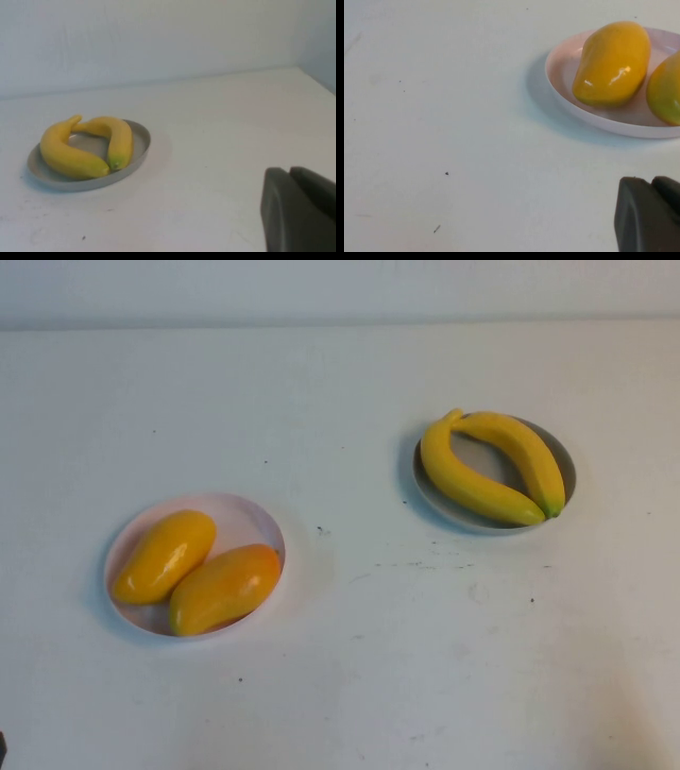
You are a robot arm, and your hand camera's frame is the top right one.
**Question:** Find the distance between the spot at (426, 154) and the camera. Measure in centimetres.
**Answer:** From where the picture was taken, the spot at (426, 154) is about 30.3 centimetres away.

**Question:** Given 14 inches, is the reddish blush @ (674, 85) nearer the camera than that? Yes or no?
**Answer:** yes

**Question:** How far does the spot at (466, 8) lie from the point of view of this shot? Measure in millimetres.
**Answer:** The z-distance from the camera to the spot at (466, 8) is 531 millimetres.

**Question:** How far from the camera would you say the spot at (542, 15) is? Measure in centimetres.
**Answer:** From the viewpoint of this photo, the spot at (542, 15) is 50.5 centimetres away.

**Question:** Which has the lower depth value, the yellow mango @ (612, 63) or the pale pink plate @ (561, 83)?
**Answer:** In the depth comparison of the yellow mango @ (612, 63) and the pale pink plate @ (561, 83), the closer one is the yellow mango.

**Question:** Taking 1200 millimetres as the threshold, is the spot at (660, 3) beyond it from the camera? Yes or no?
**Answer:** no

